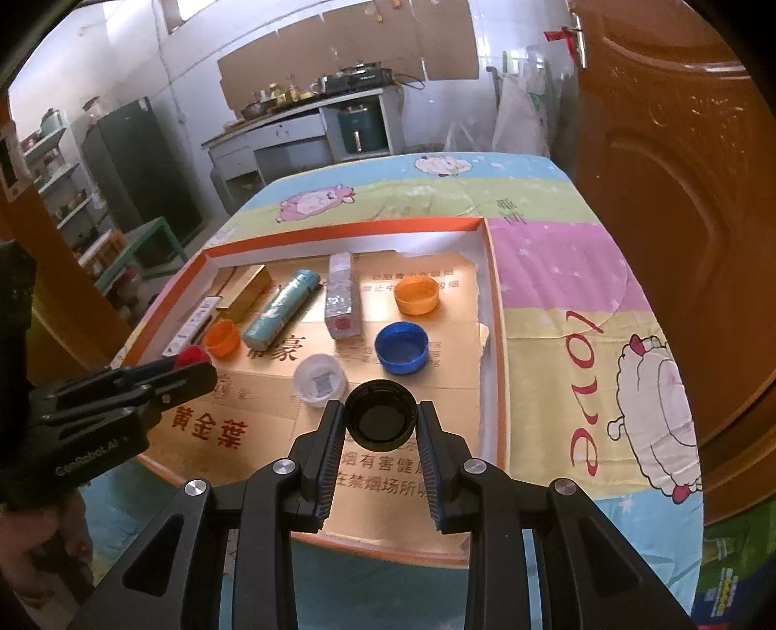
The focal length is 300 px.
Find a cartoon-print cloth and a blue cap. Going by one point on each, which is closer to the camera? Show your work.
Cartoon-print cloth: pixel (599, 410), depth ≈ 13.4 cm
Blue cap: pixel (402, 342), depth ≈ 17.6 cm
Comparison: 13.4 < 17.6
Answer: cartoon-print cloth
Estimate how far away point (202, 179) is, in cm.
211.4
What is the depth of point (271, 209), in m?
0.413
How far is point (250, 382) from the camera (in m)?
0.189
